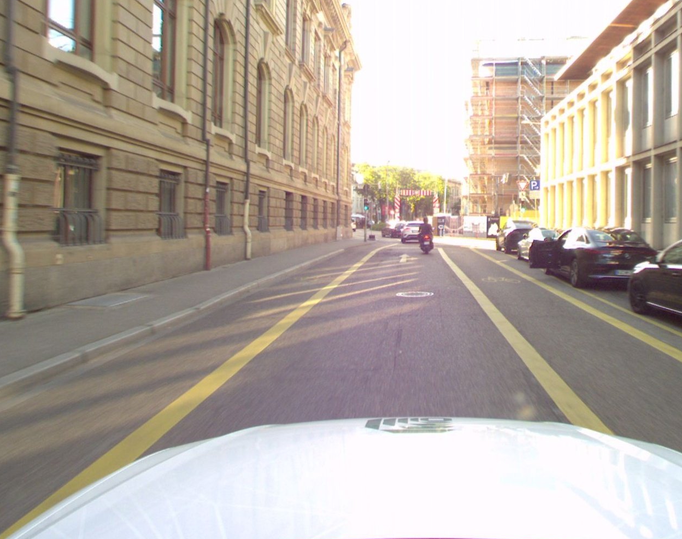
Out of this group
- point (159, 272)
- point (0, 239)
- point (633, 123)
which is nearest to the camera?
point (0, 239)

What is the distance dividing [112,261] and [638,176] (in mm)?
18823

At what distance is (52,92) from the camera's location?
354 inches

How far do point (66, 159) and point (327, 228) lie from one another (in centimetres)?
2599

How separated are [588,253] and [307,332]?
7.48m

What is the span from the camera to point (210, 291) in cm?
1149

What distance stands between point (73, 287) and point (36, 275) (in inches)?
37.1

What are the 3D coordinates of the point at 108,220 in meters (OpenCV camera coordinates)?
(-4.33, -0.95, 10.60)

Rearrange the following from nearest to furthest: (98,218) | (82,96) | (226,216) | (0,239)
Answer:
1. (0,239)
2. (82,96)
3. (98,218)
4. (226,216)

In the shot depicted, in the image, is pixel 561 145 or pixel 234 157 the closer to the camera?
pixel 234 157

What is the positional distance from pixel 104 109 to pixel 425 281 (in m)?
7.83

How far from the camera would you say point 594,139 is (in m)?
25.2

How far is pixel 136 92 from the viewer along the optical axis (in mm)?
11427

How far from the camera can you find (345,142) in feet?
134

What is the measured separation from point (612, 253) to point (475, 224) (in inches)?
1451

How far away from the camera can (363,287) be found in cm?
1253

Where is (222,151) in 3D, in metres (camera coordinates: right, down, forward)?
(-3.62, -3.65, 16.74)

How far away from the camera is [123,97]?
35.8 feet

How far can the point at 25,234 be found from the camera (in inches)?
334

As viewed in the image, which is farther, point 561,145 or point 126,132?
point 561,145

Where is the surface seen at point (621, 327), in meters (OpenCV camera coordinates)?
(4.13, 0.84, 7.46)

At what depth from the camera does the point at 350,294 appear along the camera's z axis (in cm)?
1130
